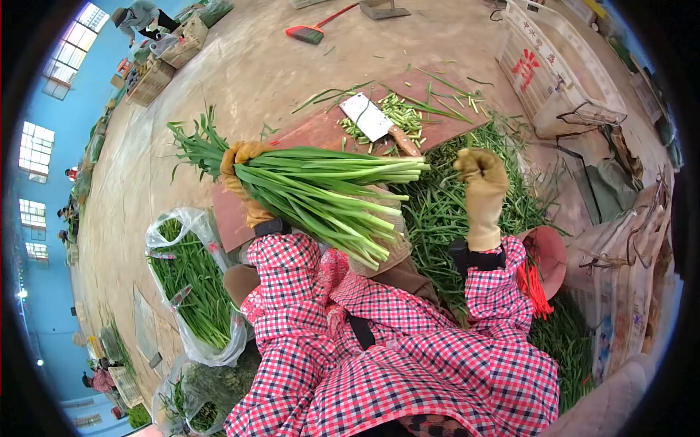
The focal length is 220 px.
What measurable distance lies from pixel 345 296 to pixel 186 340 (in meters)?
0.683

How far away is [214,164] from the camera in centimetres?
33.4

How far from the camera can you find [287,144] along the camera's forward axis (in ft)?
2.022

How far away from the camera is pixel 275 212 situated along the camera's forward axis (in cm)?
33.0

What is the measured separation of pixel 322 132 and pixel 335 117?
0.059 metres

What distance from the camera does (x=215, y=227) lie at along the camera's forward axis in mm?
738

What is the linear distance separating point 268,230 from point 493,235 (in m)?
0.345

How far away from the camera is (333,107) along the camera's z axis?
599mm

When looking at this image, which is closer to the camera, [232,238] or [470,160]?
[470,160]

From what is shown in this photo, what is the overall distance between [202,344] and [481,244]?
41.46 inches

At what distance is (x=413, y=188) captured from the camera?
70.3cm

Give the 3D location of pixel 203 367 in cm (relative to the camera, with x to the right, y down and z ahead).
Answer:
(-61.0, 60.4, 64.7)

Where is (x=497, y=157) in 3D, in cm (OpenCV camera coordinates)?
(21.4, -9.6, 26.1)

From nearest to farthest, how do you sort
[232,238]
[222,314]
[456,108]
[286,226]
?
[286,226], [456,108], [232,238], [222,314]

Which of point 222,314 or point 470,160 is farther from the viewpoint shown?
point 222,314

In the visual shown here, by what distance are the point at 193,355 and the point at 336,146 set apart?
0.892 meters

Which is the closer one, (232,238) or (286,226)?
(286,226)

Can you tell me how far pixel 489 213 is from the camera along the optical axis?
27.8 cm

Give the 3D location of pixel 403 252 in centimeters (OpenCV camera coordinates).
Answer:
(11.2, 5.8, 44.9)

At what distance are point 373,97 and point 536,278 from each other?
0.910 m

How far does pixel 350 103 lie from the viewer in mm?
586

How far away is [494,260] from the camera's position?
29.7 centimetres

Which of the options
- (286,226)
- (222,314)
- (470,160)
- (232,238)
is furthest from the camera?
(222,314)
